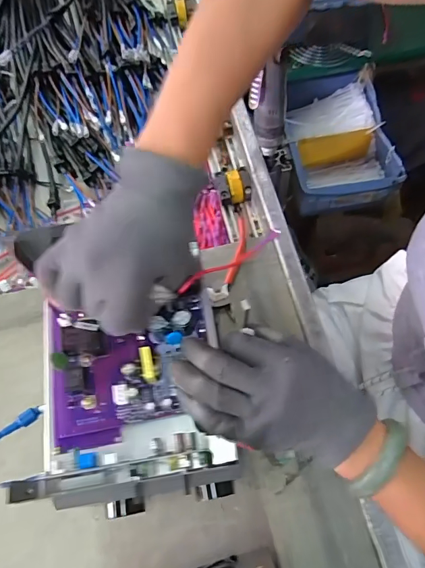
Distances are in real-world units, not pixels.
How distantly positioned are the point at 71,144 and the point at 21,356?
377mm

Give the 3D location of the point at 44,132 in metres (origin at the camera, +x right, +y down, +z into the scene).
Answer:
(-0.290, -0.260, 0.739)

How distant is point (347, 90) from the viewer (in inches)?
28.39

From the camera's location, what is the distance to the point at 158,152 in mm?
292

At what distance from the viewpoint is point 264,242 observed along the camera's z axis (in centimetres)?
54.1

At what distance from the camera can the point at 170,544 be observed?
0.400 meters

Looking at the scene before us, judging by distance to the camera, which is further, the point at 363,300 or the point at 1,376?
the point at 363,300

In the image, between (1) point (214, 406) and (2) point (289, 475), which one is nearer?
(1) point (214, 406)

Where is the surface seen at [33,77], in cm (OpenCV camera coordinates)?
(-31.4, -36.1, 75.6)

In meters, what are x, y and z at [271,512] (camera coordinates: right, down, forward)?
(0.061, 0.237, 0.405)

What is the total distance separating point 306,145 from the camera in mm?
667

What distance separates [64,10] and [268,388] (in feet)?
2.957

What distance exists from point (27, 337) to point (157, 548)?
0.942 feet

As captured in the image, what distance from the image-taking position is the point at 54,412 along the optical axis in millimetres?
321

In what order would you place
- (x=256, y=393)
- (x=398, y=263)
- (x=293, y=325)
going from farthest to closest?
(x=398, y=263)
(x=293, y=325)
(x=256, y=393)

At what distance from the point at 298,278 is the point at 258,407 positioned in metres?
0.254

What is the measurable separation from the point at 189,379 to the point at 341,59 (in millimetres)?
614

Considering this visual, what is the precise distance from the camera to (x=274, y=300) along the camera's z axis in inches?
19.84

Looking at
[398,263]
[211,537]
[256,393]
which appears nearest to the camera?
[256,393]

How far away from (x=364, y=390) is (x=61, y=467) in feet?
1.258

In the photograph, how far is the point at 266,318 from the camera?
492mm

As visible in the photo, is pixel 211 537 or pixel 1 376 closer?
pixel 211 537

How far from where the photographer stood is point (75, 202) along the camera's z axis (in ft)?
2.269
